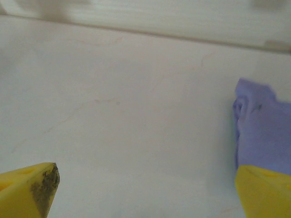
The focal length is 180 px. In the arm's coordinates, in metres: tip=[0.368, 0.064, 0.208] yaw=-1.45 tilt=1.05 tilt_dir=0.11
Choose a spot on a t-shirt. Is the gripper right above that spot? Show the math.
T-shirt: at (264, 132)
Going straight down, the gripper lands at: (141, 206)
Offset right in the picture ≈ 0.166 m
Offset up in the picture ≈ 0.087 m
Picture right, in the arm's axes = (cos(yaw), sin(yaw)) = (cos(-1.45), sin(-1.45)) = (0.121, -0.993)
Picture up, in the arm's axes = (-sin(yaw), cos(yaw)) = (0.993, 0.121)
Move = offset right · picture right + offset up · picture up = 0.166 · (0.121, -0.993) + 0.087 · (0.993, 0.121) = (0.106, -0.154) m
Target = tip + move = (0.368, 0.064) + (0.106, -0.154) = (0.474, -0.090) m
Length of the move = √(0.106² + (-0.154)²) = 0.187 m
Lined up (within 0.02 m)? 0.187 ≥ 0.02, so no
